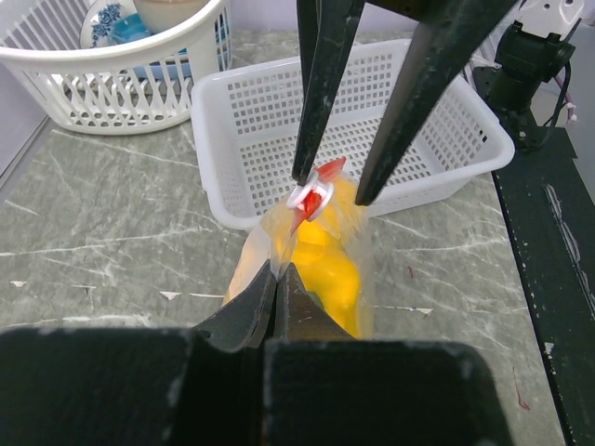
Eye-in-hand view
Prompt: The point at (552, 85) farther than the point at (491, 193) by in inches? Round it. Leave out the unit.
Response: 4

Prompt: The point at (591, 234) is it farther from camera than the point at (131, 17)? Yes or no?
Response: No.

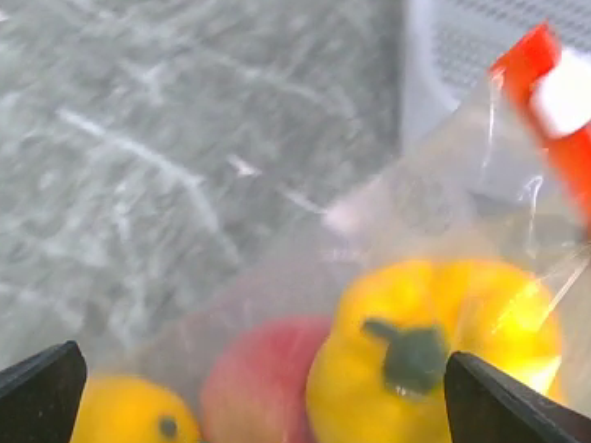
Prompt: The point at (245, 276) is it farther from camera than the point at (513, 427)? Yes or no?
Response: Yes.

